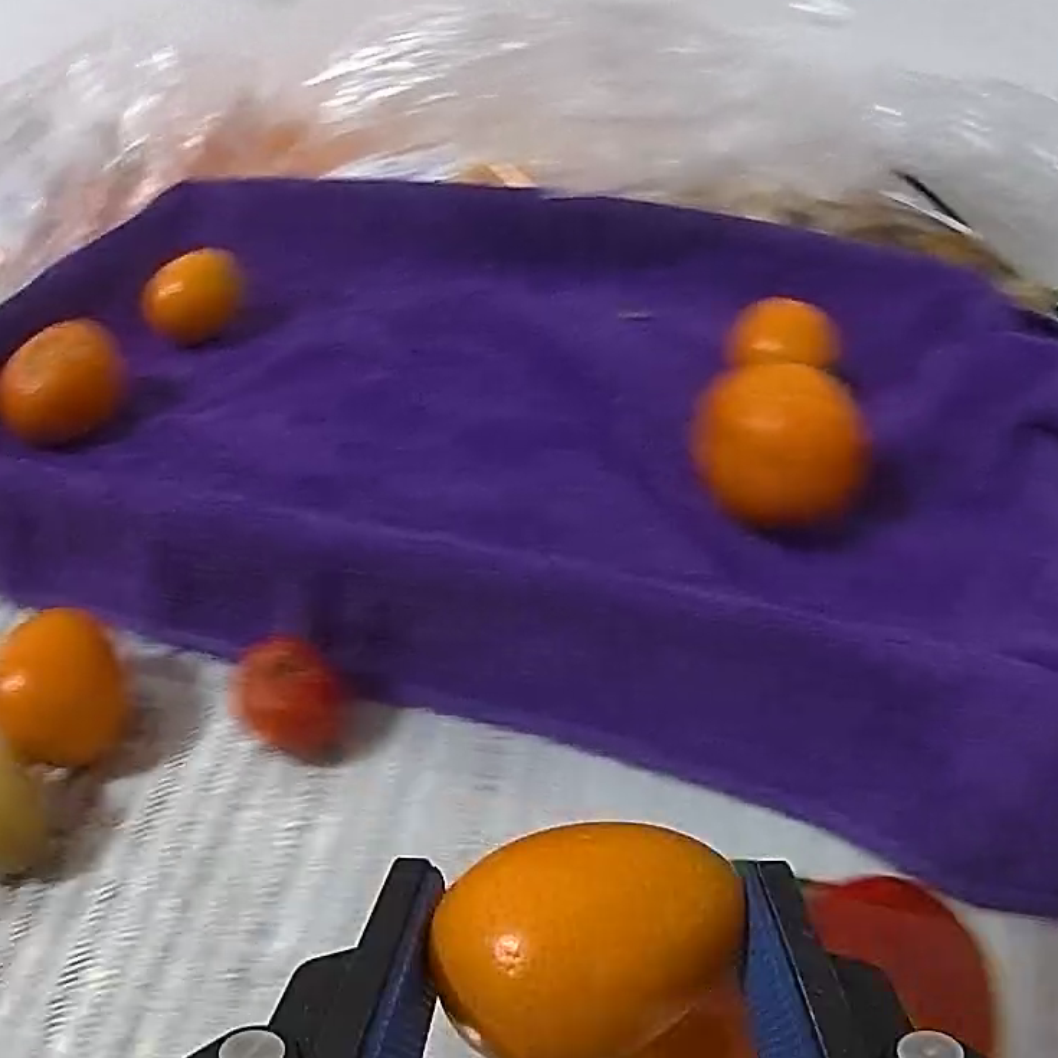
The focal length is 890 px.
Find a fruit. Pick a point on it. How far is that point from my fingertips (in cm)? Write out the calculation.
Where the fingertips would meet: at (598, 902), depth ≈ 12.9 cm
Fruit: at (576, 942), depth ≈ 9.8 cm
Forward = object depth - fingertip depth = 9.8 - 12.9 = -3.1 cm
Right of the fingertips ≈ -0.3 cm
Down from the fingertips ≈ -0.4 cm
Straight-line distance = √(forward² + right² + down²) = √((-3.1)² + (-0.3)² + (-0.4)²) = 3.1 cm
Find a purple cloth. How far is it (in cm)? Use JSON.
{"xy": [425, 461], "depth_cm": 22.9}
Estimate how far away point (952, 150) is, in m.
0.25
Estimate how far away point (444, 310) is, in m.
0.29
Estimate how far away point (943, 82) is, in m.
0.25
